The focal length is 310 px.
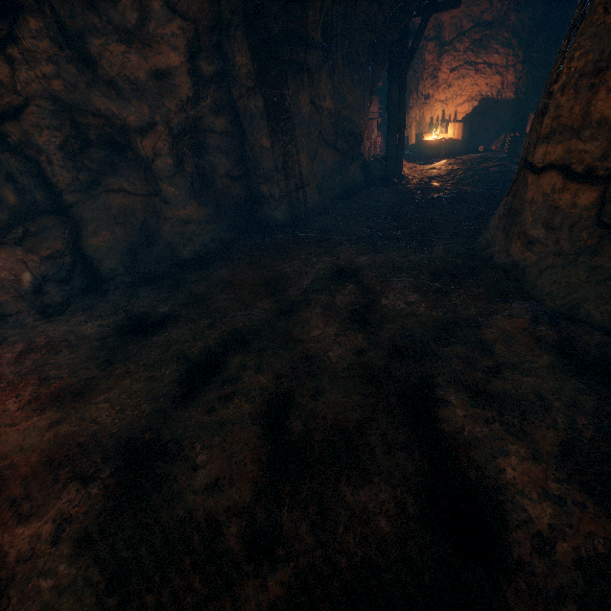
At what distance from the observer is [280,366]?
388cm

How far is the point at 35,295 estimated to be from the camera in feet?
19.5

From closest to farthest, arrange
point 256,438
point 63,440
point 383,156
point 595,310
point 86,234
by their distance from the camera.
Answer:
point 256,438
point 63,440
point 595,310
point 86,234
point 383,156

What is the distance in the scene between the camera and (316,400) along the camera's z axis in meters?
3.44

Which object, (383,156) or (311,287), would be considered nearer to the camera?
(311,287)

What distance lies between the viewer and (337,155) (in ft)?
29.8

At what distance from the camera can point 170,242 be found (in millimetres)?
7057

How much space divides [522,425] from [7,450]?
5387 mm

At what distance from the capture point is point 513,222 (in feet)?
15.6

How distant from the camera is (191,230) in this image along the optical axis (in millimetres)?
7143

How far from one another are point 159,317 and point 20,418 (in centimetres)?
215

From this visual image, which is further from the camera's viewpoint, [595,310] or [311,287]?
[311,287]

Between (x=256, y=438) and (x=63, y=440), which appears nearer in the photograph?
(x=256, y=438)

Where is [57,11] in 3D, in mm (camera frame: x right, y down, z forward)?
(-4107, -4860, 5086)

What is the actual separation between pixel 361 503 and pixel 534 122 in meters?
5.05

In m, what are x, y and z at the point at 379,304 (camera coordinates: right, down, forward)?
(1.15, -0.01, 4.81)

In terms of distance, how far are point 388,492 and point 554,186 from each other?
4.22 metres

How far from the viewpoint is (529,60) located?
10.2 m

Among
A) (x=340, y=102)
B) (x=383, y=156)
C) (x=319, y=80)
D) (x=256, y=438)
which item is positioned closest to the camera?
(x=256, y=438)

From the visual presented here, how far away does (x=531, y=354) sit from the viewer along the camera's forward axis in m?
3.60

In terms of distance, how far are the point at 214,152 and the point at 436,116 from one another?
34.2 feet

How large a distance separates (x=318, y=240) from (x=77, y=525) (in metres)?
5.77

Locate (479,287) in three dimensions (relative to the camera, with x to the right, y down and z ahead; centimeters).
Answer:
(273, -28, 482)
